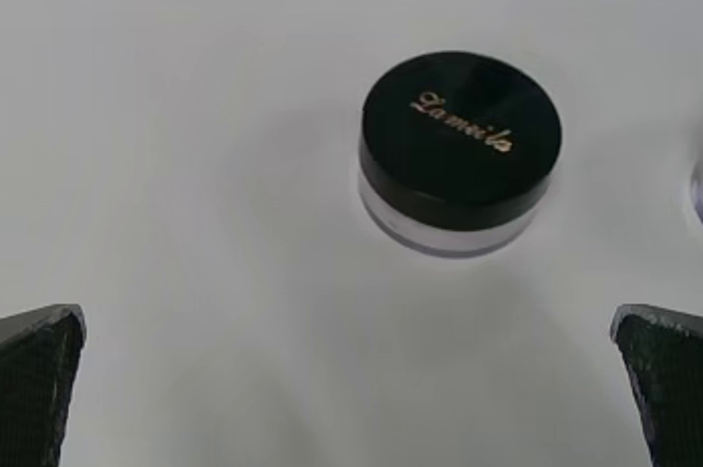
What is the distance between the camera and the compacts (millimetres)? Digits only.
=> 202
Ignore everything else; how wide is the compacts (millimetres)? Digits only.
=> 50
